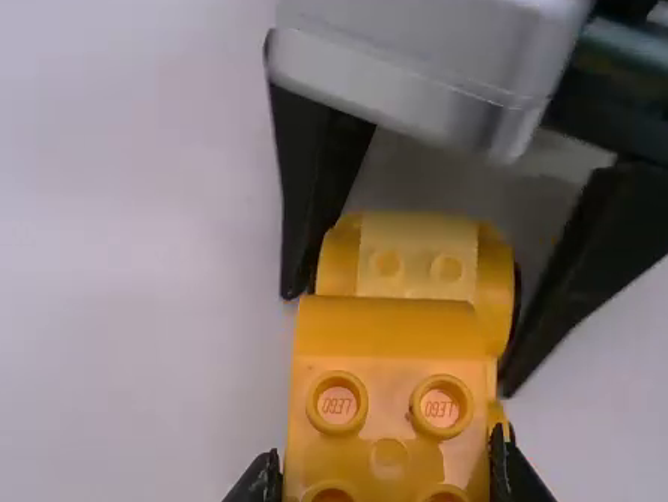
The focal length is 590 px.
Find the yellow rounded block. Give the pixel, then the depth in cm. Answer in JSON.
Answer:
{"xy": [385, 433], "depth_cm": 8.9}

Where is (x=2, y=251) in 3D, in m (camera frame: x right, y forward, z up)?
(-0.116, 0.209, 0.000)

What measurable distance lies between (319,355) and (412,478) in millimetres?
24

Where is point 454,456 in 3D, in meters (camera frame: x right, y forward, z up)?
(0.018, 0.087, -0.031)

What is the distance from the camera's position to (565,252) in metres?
0.156

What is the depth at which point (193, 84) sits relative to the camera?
8.95 inches

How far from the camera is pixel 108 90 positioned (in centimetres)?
22.9

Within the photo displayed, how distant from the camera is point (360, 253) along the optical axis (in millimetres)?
161

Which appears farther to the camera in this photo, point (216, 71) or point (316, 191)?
point (216, 71)

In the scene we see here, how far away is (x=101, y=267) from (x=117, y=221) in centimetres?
1.8

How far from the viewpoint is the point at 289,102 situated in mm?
154

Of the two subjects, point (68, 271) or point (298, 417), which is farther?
point (68, 271)

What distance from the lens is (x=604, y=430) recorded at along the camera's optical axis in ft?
0.576

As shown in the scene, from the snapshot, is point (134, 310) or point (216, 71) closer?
point (134, 310)

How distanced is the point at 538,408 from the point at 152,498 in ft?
0.403

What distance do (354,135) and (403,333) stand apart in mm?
96

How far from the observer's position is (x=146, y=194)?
213mm

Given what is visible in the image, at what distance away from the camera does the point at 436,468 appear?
0.087 meters
